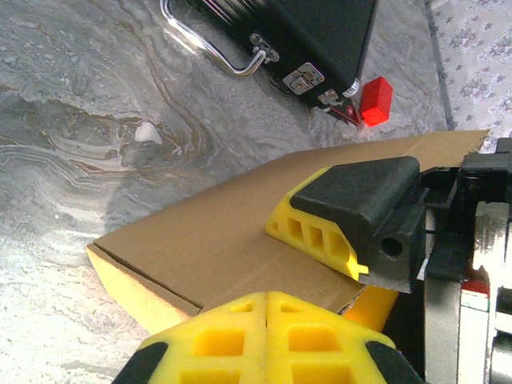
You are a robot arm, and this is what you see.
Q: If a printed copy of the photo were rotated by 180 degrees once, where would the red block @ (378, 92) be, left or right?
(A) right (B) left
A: B
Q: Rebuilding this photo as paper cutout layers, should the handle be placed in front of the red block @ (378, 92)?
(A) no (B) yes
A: B
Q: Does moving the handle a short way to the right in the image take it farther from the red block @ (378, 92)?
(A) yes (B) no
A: B
